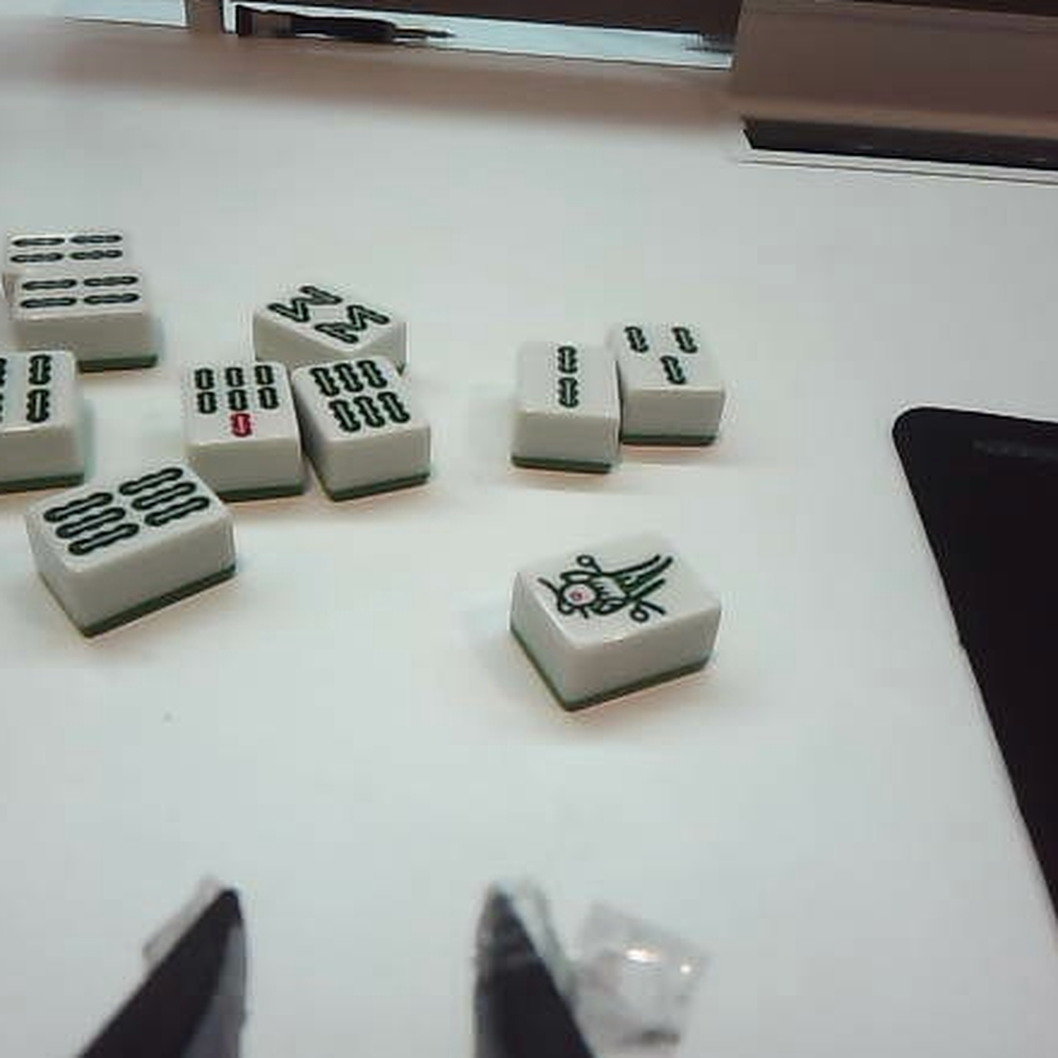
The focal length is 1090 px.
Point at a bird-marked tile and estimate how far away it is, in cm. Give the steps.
Location: (616, 616)
Opposite edges: (523, 646), (707, 591)
Apparent span = √((707 - 523)² + (646 - 591)²) = 192 px
Physical span ≈ 4.8 cm
Distance from the camera = focal length × physical span / apparent span = 1090 × 4.8 / 192 = 27.2 cm
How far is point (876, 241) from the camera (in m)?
0.501
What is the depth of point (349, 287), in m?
0.436
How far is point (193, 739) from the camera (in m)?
0.253
